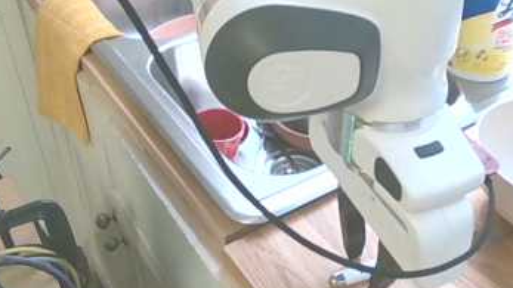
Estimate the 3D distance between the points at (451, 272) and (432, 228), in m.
0.049
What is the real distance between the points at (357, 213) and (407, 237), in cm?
12.4
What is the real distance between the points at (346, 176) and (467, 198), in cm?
12.2
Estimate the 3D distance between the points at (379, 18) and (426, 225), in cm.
14.7
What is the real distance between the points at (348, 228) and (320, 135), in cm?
9.4
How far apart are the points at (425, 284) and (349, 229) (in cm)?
14.4
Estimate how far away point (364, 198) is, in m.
0.489
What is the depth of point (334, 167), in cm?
53.4
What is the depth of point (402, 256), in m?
0.446
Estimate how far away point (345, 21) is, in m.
0.350
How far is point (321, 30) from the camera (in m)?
0.345
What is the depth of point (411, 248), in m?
0.429
